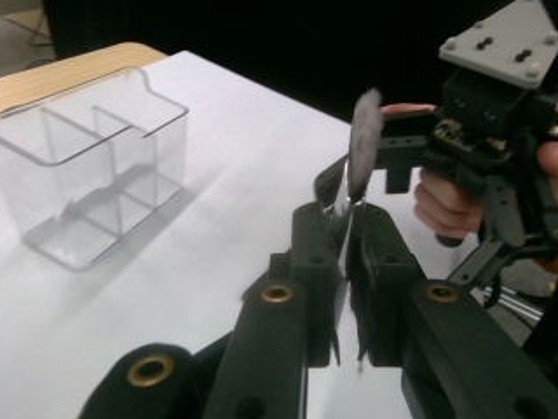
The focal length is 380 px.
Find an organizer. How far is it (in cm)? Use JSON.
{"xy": [105, 191], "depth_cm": 25.8}
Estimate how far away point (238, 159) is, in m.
0.416
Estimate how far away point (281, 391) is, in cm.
4.9
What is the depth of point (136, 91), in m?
0.313
